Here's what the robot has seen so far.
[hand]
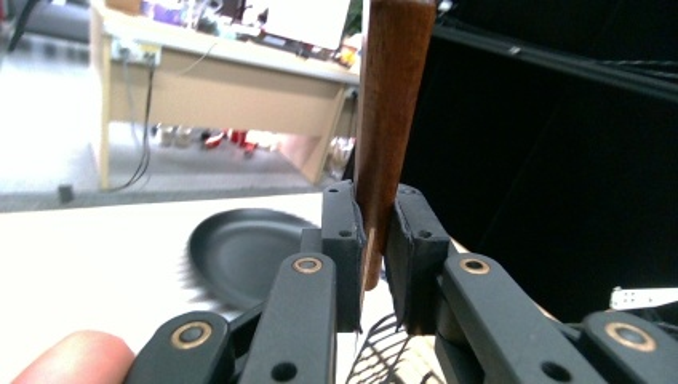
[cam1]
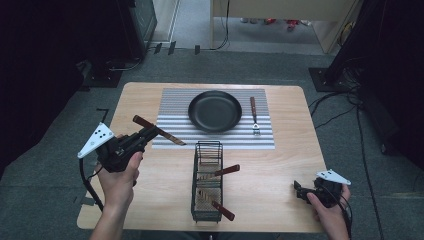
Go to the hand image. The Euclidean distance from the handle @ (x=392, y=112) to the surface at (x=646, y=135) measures 1163 millimetres.
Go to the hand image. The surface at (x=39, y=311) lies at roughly 314 millimetres from the camera.
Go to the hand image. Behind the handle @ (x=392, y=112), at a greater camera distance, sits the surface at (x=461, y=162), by 1186 millimetres.
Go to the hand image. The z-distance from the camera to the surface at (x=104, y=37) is 1377 millimetres.
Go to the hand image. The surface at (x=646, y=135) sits 905 millimetres from the camera.
